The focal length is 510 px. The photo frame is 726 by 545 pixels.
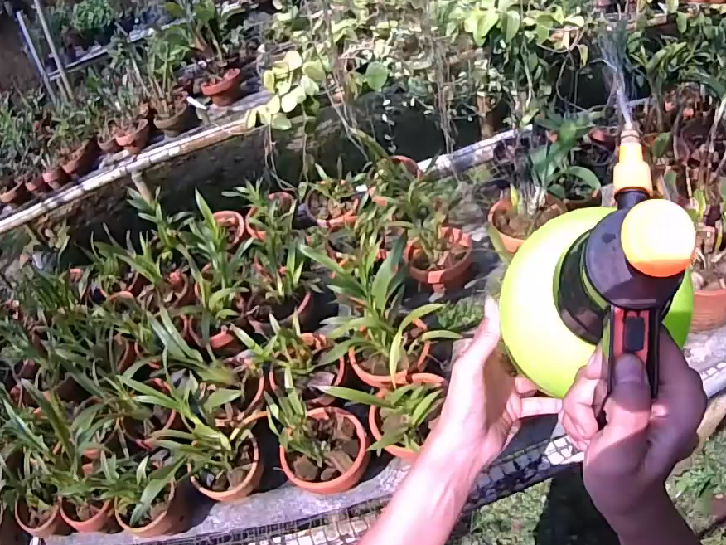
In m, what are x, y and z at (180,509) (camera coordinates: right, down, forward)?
(-0.328, 0.404, 0.774)

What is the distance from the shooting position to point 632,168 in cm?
23.2

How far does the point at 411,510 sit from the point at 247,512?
20.99 inches

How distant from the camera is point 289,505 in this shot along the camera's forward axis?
2.640ft

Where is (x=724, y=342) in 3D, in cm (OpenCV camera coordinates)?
(65.9, 14.6, 77.0)

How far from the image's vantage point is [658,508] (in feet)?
0.752

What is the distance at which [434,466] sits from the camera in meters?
0.389

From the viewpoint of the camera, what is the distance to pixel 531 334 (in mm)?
316

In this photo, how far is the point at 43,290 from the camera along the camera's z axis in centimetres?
115.3

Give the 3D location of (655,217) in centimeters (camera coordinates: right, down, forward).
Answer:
(11.3, -2.0, 17.4)

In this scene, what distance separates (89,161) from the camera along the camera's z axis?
1731 mm

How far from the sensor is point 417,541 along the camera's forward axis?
388 millimetres

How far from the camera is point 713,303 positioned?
2.451 ft
